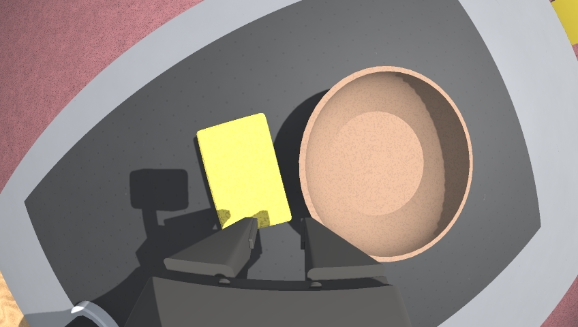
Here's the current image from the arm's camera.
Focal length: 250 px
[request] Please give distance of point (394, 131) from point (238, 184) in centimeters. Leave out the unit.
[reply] 14.9
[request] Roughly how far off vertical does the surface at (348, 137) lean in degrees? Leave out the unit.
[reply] 90
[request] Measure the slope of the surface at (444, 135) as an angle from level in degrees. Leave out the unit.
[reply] 58
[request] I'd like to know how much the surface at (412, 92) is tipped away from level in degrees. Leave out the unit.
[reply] 62
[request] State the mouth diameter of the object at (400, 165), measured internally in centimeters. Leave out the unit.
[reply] 14.7
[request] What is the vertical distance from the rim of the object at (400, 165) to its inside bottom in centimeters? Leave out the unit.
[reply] 4.2
